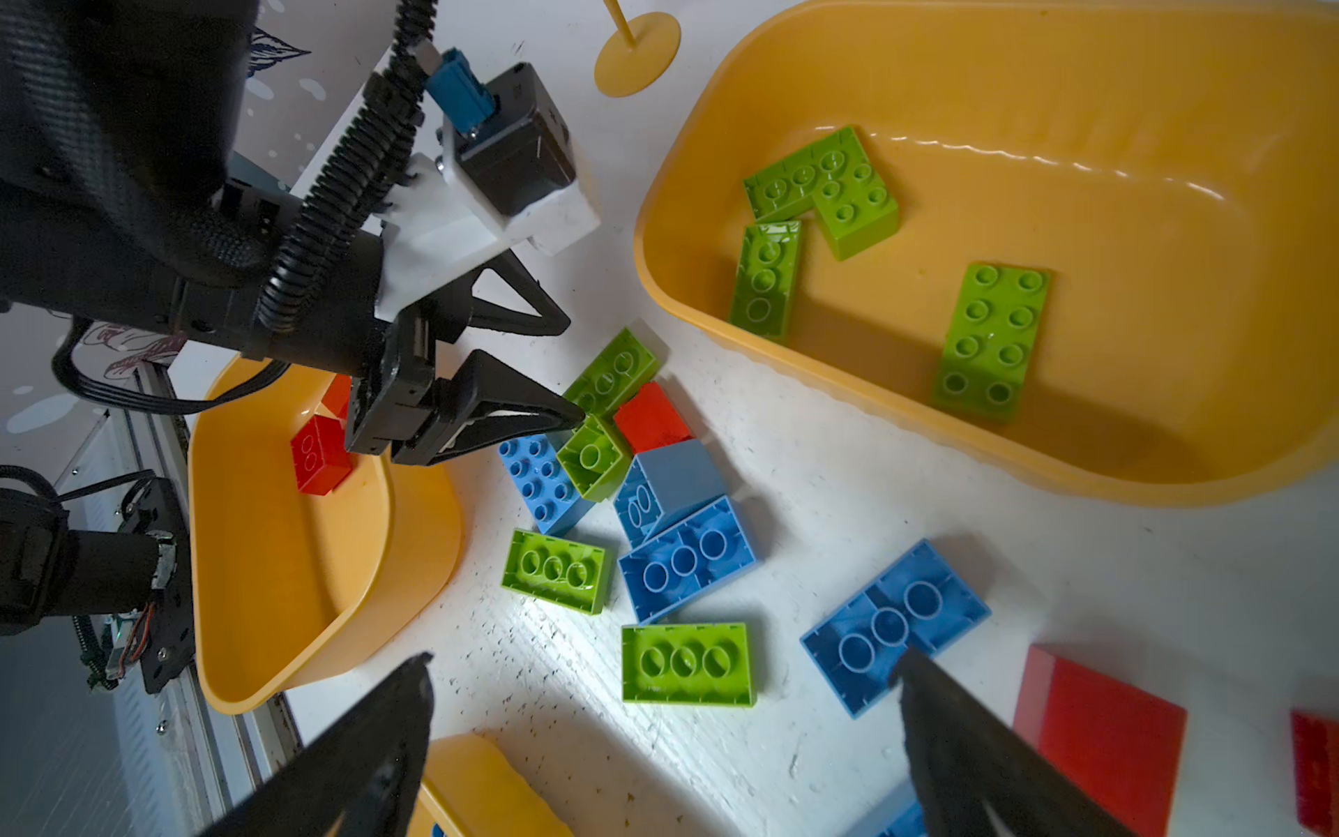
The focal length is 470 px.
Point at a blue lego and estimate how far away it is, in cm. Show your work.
Pixel: (671, 483)
Edges: (642, 452), (682, 519)
Size in pixels = sqrt((682 - 642)**2 + (519 - 452)**2) = 78 px
Physical size ~ 3.5 cm
Distance = focal length * physical size / size in pixels = 470 * 3.5 / 78 = 21.1 cm
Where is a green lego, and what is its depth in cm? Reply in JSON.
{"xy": [560, 570], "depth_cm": 26.3}
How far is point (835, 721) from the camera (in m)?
0.199
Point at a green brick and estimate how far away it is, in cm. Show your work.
Pixel: (685, 664)
Edges: (624, 666), (750, 664)
Size in pixels = sqrt((750 - 624)**2 + (666 - 664)**2) = 126 px
Physical size ~ 6.2 cm
Distance = focal length * physical size / size in pixels = 470 * 6.2 / 126 = 23.1 cm
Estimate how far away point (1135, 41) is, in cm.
17.2
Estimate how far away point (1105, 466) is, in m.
0.185
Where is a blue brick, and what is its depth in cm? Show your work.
Pixel: (918, 605)
Edges: (825, 677), (957, 576)
Size in pixels = sqrt((957 - 825)**2 + (677 - 576)**2) = 166 px
Physical size ~ 6.3 cm
Distance = focal length * physical size / size in pixels = 470 * 6.3 / 166 = 17.8 cm
